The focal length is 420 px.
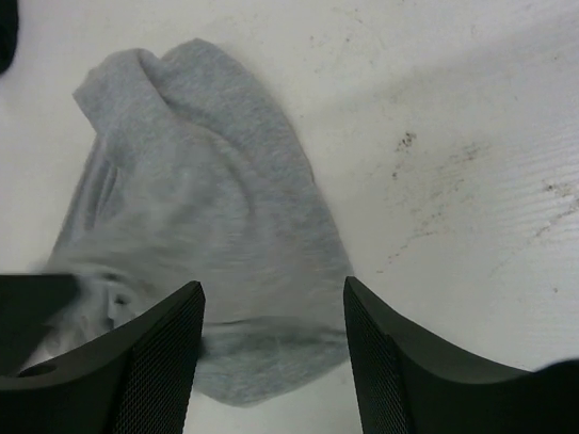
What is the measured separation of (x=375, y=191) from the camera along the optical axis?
216 mm

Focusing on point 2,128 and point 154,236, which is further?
point 2,128

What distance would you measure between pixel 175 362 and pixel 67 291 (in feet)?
0.38

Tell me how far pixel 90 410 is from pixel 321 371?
16.9cm

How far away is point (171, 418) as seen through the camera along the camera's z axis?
106 mm

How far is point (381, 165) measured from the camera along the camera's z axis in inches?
8.55

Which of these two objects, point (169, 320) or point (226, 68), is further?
point (226, 68)

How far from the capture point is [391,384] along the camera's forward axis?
0.08 metres

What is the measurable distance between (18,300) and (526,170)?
23.0 cm

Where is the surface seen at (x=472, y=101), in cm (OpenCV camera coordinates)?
(8.4, -5.3, 19.4)

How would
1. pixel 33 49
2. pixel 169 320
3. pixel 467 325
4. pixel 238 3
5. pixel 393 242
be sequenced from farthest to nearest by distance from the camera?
pixel 33 49, pixel 238 3, pixel 393 242, pixel 467 325, pixel 169 320

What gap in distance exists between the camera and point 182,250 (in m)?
0.26

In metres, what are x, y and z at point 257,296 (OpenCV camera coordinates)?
(-0.018, 0.046, 0.237)

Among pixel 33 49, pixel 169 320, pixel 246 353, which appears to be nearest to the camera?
pixel 169 320

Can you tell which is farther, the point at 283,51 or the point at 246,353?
the point at 283,51

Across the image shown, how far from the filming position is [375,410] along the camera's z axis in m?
0.10

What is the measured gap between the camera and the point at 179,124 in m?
0.27

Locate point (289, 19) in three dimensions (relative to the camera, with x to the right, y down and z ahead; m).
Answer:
(0.000, -0.127, 0.274)

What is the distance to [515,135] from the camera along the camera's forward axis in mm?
181

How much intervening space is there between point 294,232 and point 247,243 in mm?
30

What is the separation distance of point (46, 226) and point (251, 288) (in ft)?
1.04

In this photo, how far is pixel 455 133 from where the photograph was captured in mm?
197

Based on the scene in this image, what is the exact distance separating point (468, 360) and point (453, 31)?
181mm
